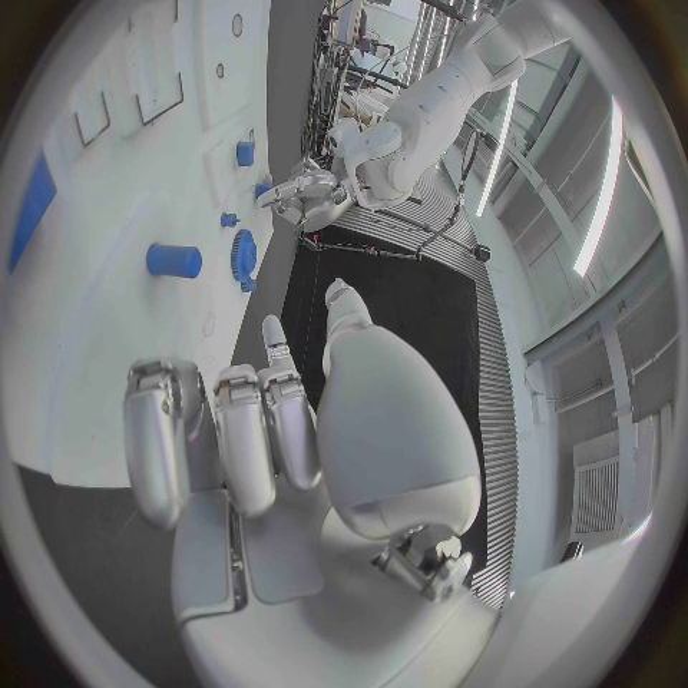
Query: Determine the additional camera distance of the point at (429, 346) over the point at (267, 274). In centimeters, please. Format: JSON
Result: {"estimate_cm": 63.2}
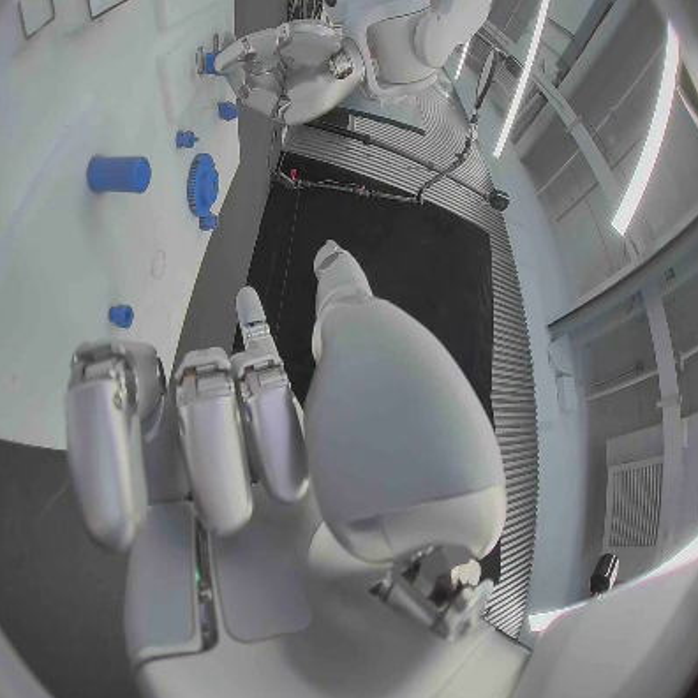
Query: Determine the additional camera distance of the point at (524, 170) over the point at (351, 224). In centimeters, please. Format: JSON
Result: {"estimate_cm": 133.1}
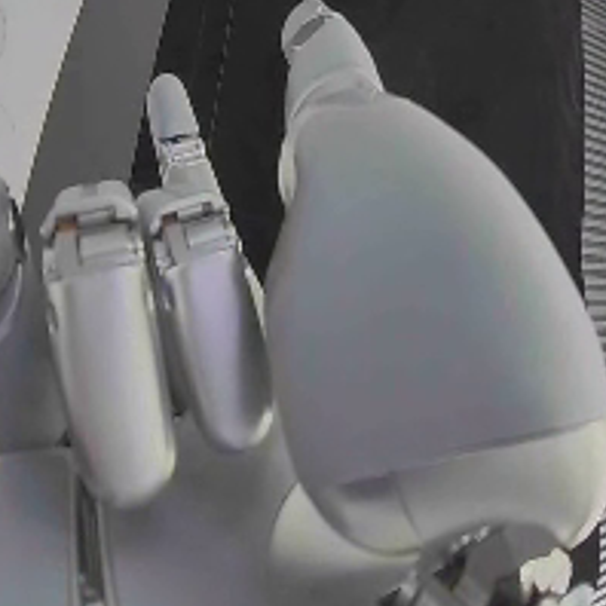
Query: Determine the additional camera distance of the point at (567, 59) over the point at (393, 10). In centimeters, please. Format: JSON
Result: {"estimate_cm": 15.3}
